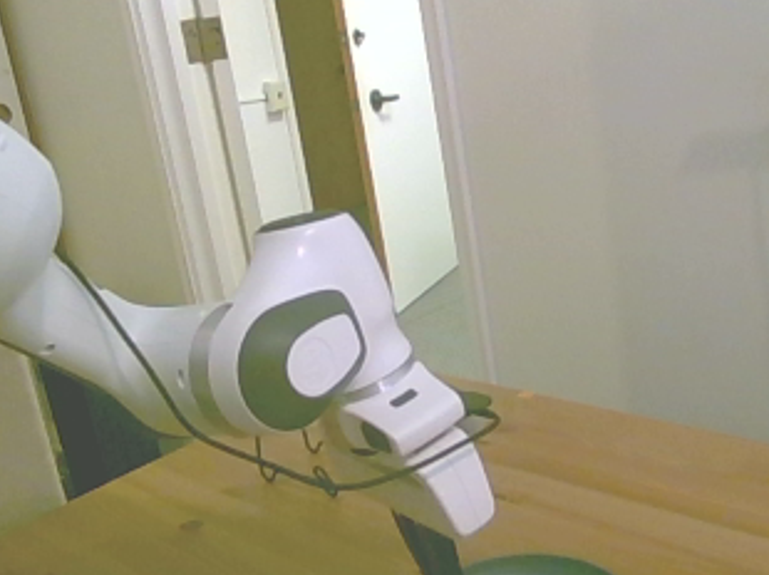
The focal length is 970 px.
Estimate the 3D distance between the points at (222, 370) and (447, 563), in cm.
28.2
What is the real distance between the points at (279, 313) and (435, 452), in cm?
15.6
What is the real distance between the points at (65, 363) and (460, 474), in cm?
27.9
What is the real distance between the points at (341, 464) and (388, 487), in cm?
8.1
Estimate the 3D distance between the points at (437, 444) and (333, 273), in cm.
14.6
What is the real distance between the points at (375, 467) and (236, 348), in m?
0.202
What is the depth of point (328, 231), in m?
0.701
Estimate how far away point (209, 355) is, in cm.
64.1
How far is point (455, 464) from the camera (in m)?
0.707
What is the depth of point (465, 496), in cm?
70.8
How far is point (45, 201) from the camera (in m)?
0.507
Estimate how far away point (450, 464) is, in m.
0.705
